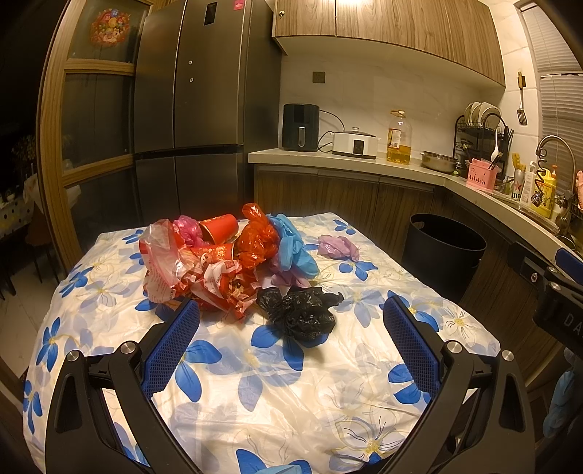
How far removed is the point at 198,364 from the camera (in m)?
0.213

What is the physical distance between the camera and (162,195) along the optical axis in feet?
3.608

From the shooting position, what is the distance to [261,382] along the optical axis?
8.25 inches

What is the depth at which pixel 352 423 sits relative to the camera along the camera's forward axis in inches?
6.79

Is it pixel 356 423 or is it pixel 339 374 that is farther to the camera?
pixel 339 374

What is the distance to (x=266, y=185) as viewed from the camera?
3.645 ft

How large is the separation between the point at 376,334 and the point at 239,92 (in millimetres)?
1005

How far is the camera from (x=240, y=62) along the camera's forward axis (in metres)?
0.747

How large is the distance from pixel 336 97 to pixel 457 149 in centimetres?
97.3

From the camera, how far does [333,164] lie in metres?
0.993

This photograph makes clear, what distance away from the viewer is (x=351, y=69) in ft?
3.952

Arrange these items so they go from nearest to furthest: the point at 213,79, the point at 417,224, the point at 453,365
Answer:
the point at 453,365, the point at 417,224, the point at 213,79

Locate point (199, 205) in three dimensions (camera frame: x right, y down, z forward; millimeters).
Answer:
(-460, -170, 1075)

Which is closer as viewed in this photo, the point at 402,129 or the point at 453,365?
the point at 453,365

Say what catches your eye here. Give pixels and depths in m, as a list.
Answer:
- table (255, 387): 0.203 m
- red paper cup (219, 228): 0.463 m

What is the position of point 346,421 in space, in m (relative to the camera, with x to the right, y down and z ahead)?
(0.060, 0.194, 0.175)

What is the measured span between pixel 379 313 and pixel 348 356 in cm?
9.9

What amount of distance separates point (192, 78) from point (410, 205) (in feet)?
4.056
